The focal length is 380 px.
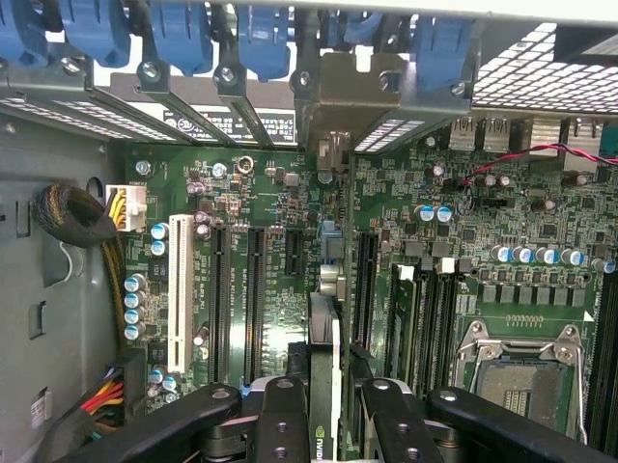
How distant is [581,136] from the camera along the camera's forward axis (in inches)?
7.14

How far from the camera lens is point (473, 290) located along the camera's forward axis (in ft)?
0.71

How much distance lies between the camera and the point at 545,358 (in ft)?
0.72

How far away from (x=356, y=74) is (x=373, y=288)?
13.8 centimetres

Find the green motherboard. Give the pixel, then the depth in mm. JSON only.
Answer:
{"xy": [270, 193], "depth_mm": 211}

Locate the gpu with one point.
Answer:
(324, 338)

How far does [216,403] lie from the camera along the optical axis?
0.09m

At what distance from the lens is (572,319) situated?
0.22 m

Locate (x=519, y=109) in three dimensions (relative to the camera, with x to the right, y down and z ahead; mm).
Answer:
(97, -58, 173)

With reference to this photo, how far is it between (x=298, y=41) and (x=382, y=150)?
0.10 m

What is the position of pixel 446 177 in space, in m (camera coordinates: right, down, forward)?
(0.077, -0.032, 0.210)

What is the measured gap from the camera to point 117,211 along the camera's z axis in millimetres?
183

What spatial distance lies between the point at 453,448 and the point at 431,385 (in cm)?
13.8

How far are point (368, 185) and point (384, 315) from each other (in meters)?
0.07

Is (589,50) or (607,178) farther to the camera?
(607,178)

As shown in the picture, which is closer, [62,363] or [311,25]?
[311,25]

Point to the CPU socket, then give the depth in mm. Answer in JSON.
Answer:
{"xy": [521, 371], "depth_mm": 221}

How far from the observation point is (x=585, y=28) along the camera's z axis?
7.4 centimetres

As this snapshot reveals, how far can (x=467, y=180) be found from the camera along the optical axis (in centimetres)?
20.5
